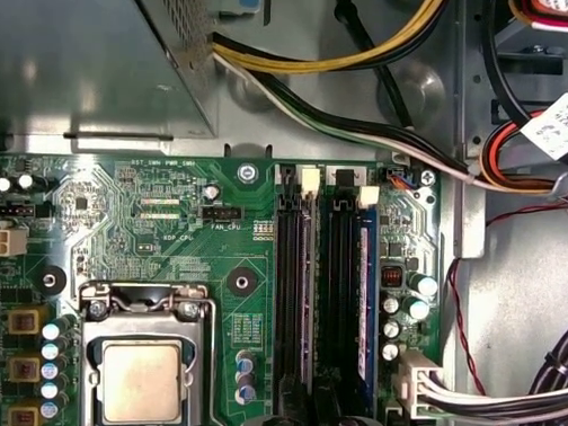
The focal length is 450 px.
From this vantage point, how far off is the surface at <293, 398>? Roughly is fine. Answer: 0.13 m
Would you say the surface at <348, 118> sits under 0.1 m away from the camera? Answer: No
Checking: how far is the surface at <458, 348> from the surface at <282, 28>? Roughly is fine. Answer: 0.16 m
Would the surface at <539, 15> be farther from the viewpoint than the surface at <282, 28>? Answer: No
Which one is farther, camera-wise: the surface at <458, 348> or the surface at <87, 125>? Answer: The surface at <458, 348>
Depth of the surface at <195, 81> from the viewer? Roughly is fine. Answer: 0.12 m
I want to know how far the surface at <195, 81> is from the surface at <539, 15>. Roughly is fine. Answer: 0.10 m
